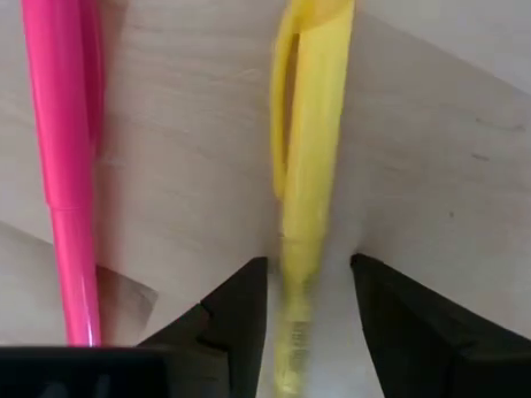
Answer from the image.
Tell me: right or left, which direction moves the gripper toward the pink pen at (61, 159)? left
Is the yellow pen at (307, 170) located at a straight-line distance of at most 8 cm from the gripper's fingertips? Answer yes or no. yes
